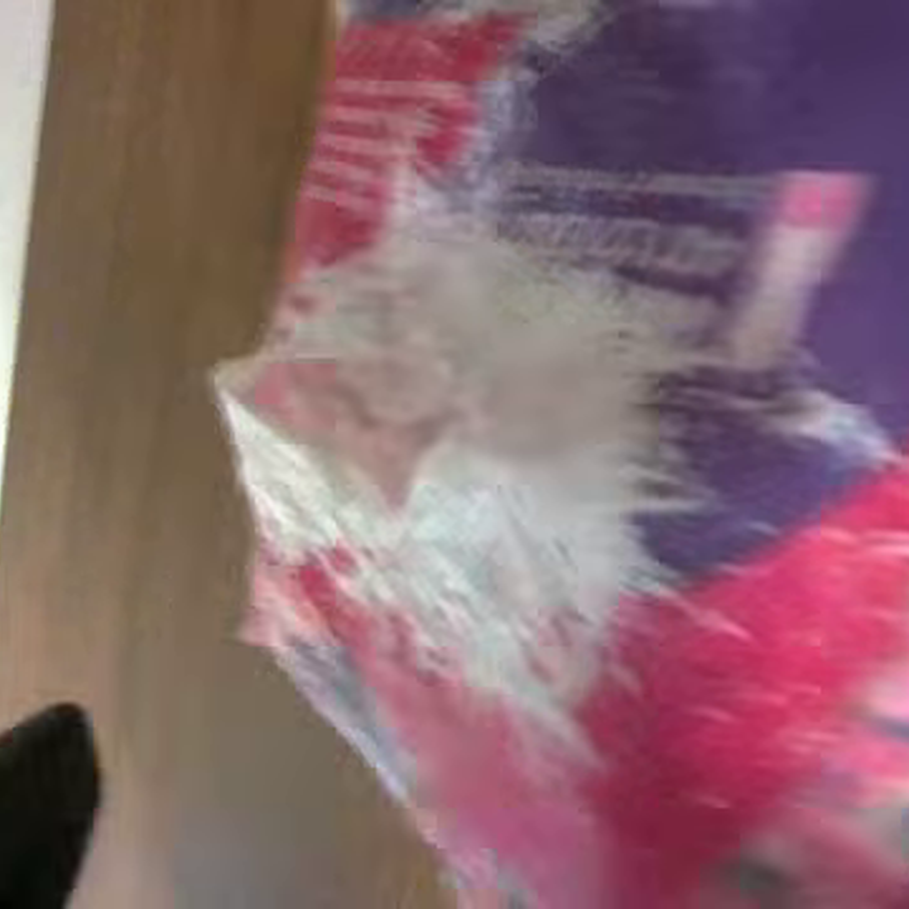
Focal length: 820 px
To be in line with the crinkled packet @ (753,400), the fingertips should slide 0.02 m right.
